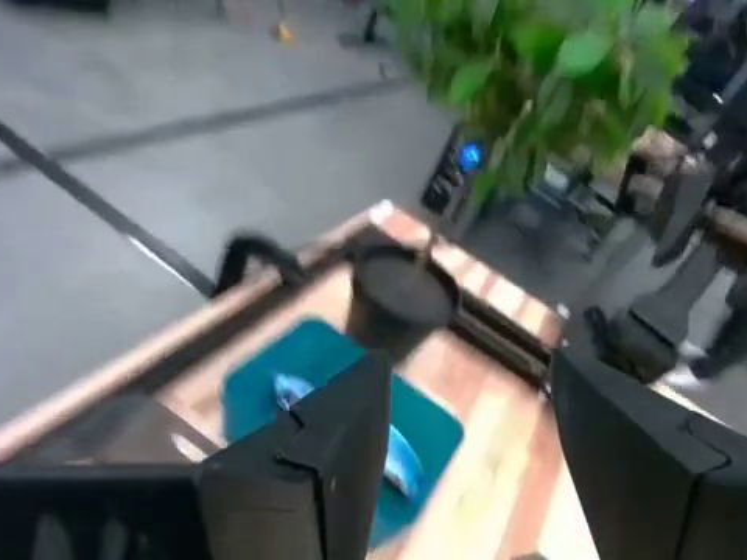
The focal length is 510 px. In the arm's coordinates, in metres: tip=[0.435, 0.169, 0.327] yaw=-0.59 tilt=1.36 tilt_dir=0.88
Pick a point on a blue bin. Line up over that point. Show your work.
Blue bin: at (313, 352)
Going straight down, the gripper lands: below the picture
Offset right in the picture ≈ -0.009 m
Offset up in the picture ≈ 0.284 m
Picture right, in the arm's axes = (cos(yaw), sin(yaw)) = (cos(-0.59), sin(-0.59)) = (0.831, -0.556)
Picture up, in the arm's axes = (-sin(yaw), cos(yaw)) = (0.556, 0.831)
Move = offset right * picture right + offset up * picture up = -0.009 * (0.831, -0.556) + 0.284 * (0.556, 0.831) = (0.150, 0.241) m
Target = tip + move = (0.435, 0.169) + (0.150, 0.241) = (0.585, 0.410) m
Length of the move = sqrt(0.150^2 + 0.241^2) = 0.284 m
Lined up to begin with (within 0.02 m)? 0.284 >= 0.02, so no
